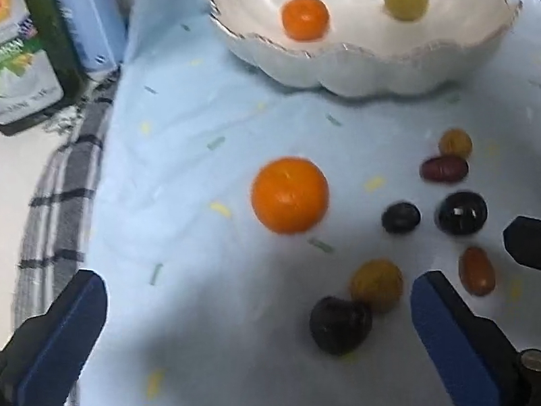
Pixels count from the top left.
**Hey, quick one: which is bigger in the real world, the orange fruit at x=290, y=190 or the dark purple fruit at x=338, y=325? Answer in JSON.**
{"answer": "orange fruit"}

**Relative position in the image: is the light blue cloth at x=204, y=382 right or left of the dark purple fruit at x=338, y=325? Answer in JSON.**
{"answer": "left"}

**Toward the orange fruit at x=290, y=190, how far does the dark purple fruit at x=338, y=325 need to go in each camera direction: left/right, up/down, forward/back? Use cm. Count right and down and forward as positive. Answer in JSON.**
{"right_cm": -1.9, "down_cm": -5.7, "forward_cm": 5.0}

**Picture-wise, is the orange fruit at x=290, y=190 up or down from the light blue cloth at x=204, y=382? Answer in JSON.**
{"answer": "up"}

